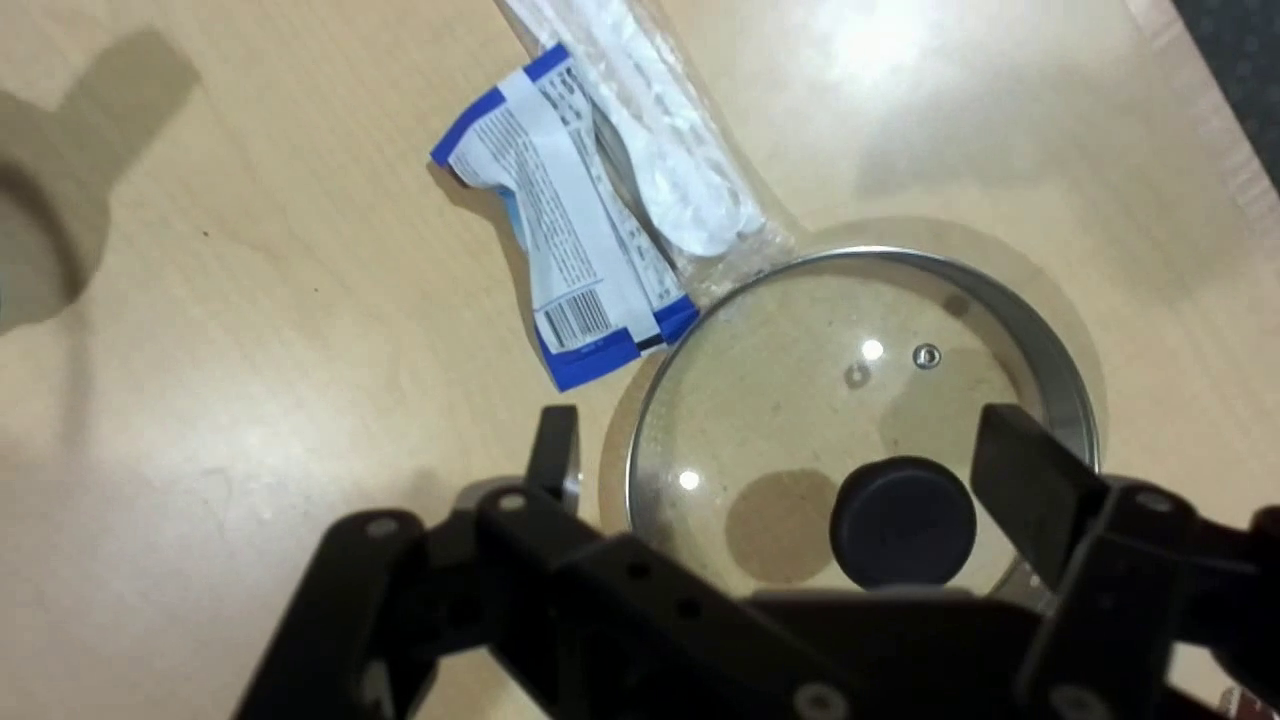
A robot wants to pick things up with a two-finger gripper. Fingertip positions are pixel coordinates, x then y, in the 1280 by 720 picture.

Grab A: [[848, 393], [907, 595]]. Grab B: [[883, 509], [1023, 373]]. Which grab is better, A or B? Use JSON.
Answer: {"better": "A", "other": "finger_hits_object"}

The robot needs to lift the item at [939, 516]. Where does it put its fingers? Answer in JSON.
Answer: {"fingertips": [[804, 564], [943, 433]]}

